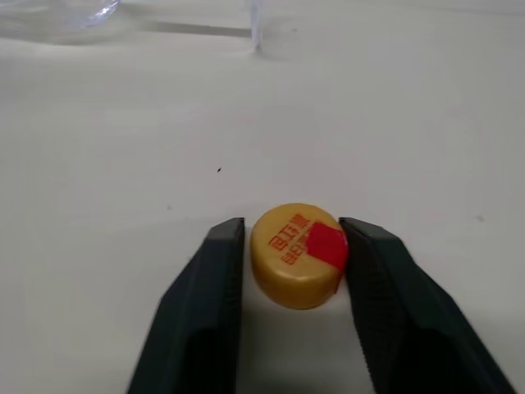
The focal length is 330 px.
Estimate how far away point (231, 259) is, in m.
0.074
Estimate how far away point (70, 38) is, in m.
0.180
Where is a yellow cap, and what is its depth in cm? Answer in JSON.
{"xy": [299, 281], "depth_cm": 8.4}
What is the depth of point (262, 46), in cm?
18.3
